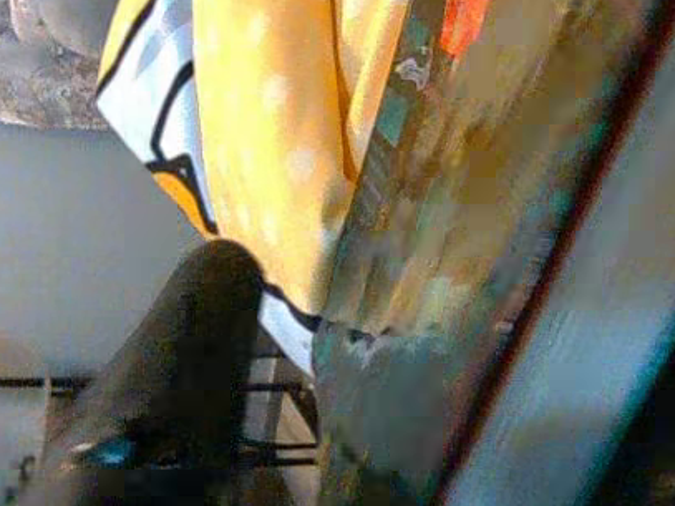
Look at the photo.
Query: If you measured from the camera, how much farther would point (130,68) be than point (674,430)? I need it in inches.
Result: Roughly 10.6 inches.
Query: What distance is point (166,457) from the camera at? I need it in inches.
Result: Point (166,457) sits about 2.5 inches away.
Query: checking depth order, point (354,82) or point (566,483) nearer the camera?
Result: Closer: point (566,483)
Query: what is distance between point (566,483) and point (674,430)
I need it in inches.
Result: ~0.5 inches
Query: Please tell me the depth of point (521,403) as seen from the camera. I need it in inches.
Result: It's roughly 2.4 inches from the lens.
